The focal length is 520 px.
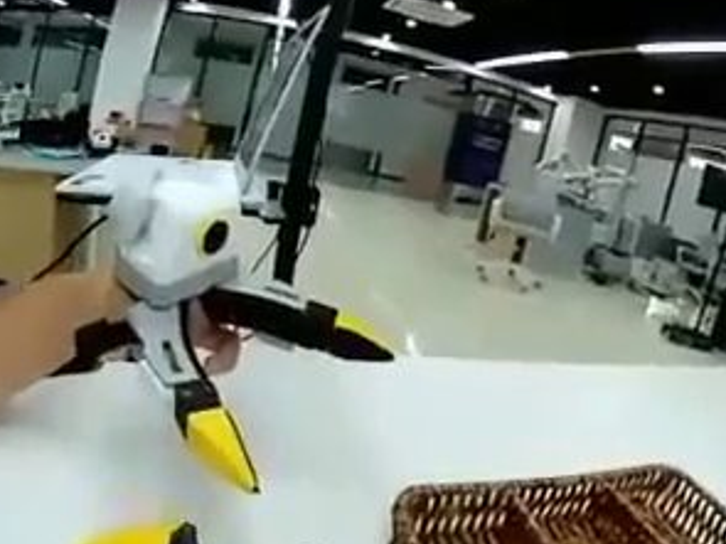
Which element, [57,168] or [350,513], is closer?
[350,513]

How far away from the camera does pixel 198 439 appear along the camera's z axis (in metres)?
0.25

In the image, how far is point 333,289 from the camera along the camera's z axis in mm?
3306

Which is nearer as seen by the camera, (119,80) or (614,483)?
(614,483)

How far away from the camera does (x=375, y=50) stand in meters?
5.68

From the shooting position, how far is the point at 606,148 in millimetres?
5313

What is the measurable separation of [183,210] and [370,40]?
5989 mm

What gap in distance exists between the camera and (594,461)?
0.46 metres

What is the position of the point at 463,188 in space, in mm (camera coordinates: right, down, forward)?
(1113, -946, 5709)

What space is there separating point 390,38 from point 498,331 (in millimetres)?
4170

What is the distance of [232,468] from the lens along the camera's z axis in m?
0.24

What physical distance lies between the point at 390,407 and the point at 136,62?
19.438 feet

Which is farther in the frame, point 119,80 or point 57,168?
point 119,80

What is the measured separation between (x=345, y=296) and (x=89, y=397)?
278.7cm

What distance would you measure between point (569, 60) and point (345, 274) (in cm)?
370.4

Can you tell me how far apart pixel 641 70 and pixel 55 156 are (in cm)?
558.0

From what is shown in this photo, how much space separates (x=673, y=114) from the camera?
194.31 inches

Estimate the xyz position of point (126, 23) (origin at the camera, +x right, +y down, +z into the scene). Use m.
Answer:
(-2.827, -2.770, 5.010)

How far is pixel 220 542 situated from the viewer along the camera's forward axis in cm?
29.6

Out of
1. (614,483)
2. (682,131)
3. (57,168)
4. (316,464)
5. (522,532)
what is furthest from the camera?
(682,131)

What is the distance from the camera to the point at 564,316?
11.847ft

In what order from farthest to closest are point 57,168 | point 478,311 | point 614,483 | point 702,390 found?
point 478,311 > point 57,168 > point 702,390 > point 614,483

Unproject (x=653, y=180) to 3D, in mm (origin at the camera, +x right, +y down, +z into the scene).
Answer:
(3139, -1055, 5020)
